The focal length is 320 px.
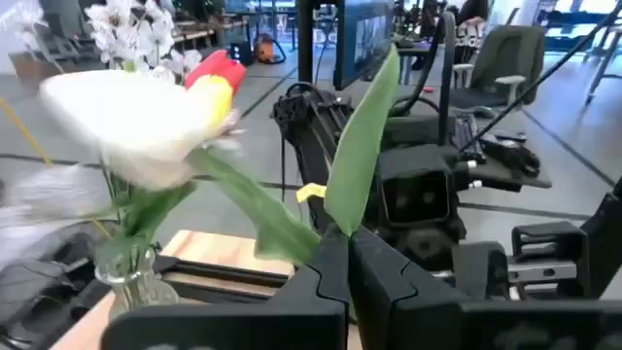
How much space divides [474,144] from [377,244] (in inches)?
42.25

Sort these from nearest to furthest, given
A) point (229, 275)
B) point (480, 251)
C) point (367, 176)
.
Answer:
point (367, 176), point (480, 251), point (229, 275)

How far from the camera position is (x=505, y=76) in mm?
2760

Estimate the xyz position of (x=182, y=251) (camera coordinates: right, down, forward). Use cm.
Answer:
(-29.4, 16.4, 70.1)

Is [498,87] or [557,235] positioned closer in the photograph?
[557,235]

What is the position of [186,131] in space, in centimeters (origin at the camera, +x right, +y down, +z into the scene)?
(-6.9, -2.5, 16.9)

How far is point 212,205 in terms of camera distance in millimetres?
2335

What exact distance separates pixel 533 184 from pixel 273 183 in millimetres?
1885

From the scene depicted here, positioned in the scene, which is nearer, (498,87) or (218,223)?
(218,223)

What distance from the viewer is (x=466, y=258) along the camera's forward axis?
19.2 cm

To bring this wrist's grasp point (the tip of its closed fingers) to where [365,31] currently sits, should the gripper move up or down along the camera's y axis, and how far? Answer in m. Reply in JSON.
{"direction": "up", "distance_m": 0.477}

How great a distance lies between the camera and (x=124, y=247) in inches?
9.91

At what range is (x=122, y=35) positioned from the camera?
9.29 inches

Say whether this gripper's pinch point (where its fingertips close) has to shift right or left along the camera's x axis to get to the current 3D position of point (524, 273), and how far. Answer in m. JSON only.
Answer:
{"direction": "right", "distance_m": 0.125}

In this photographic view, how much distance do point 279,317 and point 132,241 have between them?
10.22 inches

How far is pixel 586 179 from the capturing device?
2704 millimetres

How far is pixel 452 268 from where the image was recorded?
216 millimetres

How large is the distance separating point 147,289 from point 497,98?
3.103m

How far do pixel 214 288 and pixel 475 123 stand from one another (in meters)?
1.058

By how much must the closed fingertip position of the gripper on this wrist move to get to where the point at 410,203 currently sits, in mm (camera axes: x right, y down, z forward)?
(60, -1, 117)

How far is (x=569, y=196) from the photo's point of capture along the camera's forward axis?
2.492 m

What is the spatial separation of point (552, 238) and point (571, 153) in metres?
3.803

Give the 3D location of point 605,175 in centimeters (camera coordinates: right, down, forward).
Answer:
(254.2, -2.4, 270.7)

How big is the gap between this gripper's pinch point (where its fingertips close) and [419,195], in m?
0.131

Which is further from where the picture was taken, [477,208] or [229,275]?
[477,208]

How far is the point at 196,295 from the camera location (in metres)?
0.586

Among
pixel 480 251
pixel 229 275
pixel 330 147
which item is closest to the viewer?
pixel 480 251
